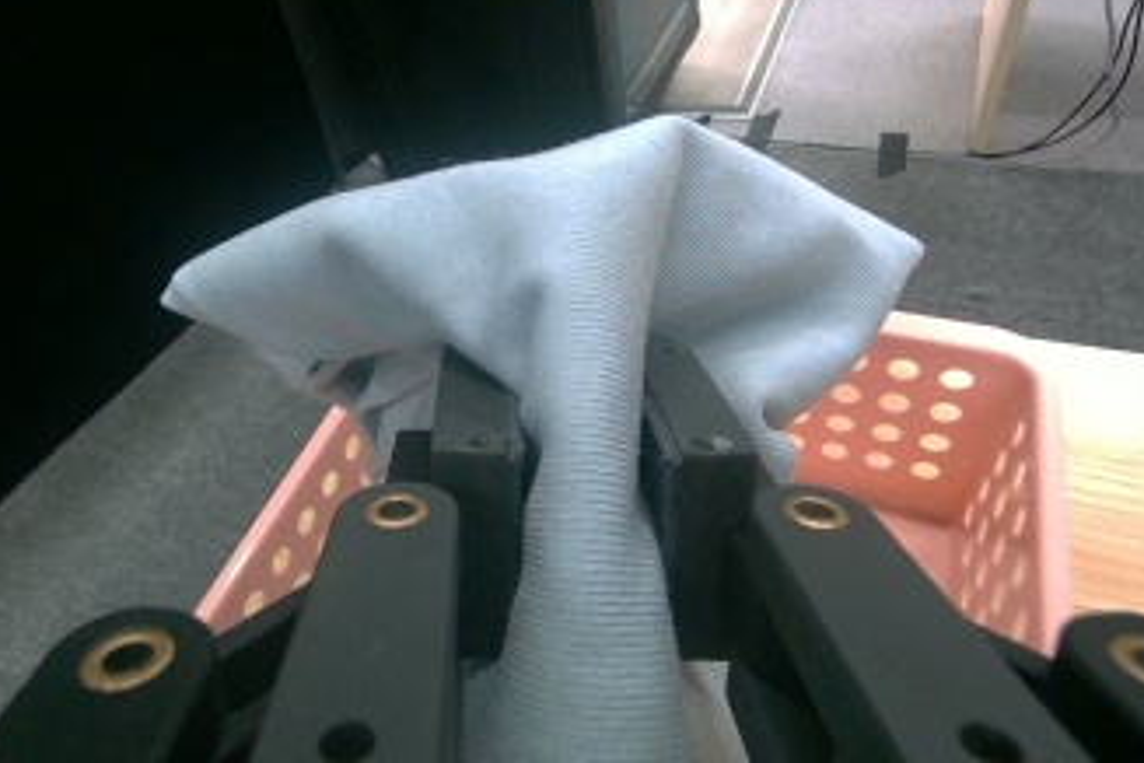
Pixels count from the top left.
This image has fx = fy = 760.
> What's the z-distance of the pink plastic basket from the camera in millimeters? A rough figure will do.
around 251 mm
